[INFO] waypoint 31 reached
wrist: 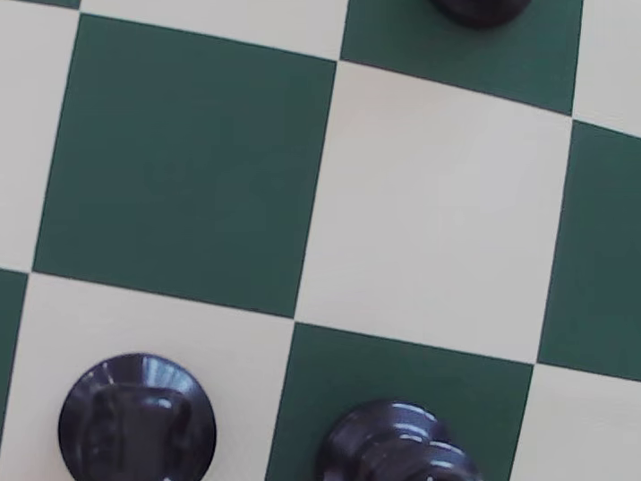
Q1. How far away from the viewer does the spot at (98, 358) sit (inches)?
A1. 5.8 in

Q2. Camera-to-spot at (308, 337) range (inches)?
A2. 6.1 in

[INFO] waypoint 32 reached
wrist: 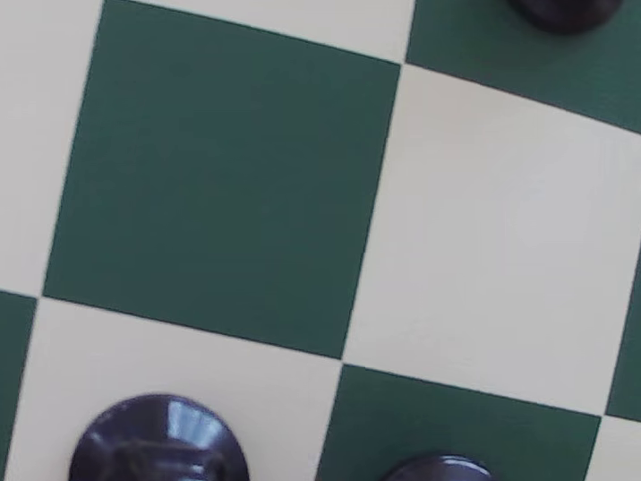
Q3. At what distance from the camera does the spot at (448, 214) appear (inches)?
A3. 5.3 in

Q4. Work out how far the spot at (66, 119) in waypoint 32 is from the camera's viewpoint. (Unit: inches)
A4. 5.0 in

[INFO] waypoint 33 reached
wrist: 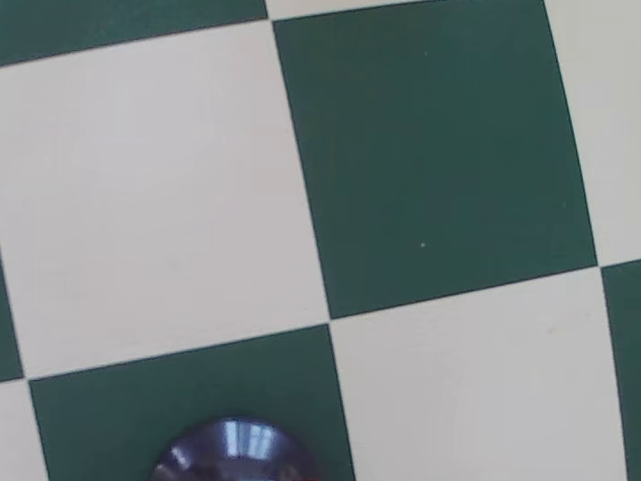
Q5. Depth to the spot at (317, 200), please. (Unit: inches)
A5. 5.3 in

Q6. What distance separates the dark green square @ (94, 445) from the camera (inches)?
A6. 5.1 in

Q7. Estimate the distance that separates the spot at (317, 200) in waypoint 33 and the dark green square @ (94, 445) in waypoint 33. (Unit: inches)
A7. 1.6 in

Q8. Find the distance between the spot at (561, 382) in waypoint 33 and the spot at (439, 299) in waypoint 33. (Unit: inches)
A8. 0.8 in

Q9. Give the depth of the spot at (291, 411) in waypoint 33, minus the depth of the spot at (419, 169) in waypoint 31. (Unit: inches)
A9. -1.0 in

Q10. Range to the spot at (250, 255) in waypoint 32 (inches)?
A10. 5.2 in

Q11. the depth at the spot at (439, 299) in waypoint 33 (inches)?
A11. 5.4 in

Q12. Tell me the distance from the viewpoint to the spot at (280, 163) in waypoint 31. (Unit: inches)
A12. 6.0 in

